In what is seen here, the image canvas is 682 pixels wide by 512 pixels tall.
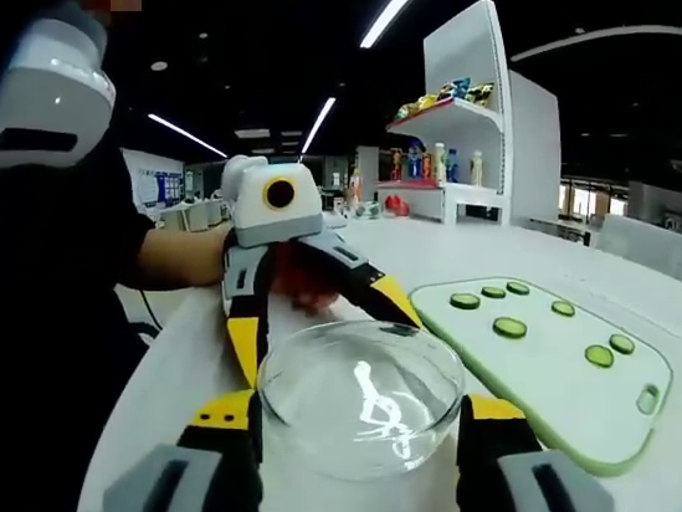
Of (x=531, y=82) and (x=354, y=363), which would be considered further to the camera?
(x=531, y=82)

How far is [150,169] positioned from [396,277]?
25.719 ft

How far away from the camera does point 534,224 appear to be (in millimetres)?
2448

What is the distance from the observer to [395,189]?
1341 millimetres

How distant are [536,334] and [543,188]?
3663 mm

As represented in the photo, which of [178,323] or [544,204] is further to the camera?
[544,204]

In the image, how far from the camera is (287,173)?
20.0cm

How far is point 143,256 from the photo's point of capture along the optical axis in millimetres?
300

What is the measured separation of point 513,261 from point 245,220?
19.35 inches

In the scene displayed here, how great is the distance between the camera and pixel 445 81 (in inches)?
51.48

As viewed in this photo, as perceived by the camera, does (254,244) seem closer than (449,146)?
Yes

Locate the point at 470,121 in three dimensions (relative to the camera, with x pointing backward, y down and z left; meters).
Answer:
(-1.035, -0.666, -0.610)

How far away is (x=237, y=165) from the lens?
0.692ft

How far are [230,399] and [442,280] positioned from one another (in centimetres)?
32.4

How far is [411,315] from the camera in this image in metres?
0.167

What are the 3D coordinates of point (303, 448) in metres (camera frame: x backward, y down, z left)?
(-0.088, 0.080, 0.017)

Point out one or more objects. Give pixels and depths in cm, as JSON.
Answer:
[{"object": "cucumber slices", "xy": [509, 326], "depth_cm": 19.4}, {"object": "cutting board", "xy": [542, 408], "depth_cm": 10.3}, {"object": "petri dish", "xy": [359, 398], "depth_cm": 12.0}]

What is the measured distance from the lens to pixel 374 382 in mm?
131
